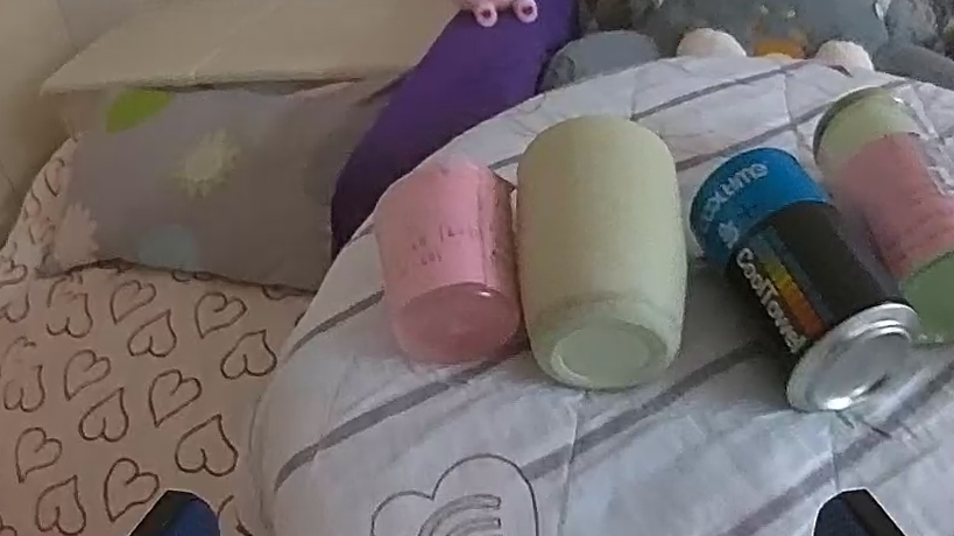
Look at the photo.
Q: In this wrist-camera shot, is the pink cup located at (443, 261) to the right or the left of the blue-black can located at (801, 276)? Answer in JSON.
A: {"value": "left"}
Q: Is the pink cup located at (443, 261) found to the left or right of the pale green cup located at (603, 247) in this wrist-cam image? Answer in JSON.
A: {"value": "left"}
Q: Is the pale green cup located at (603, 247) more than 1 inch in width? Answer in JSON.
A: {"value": true}
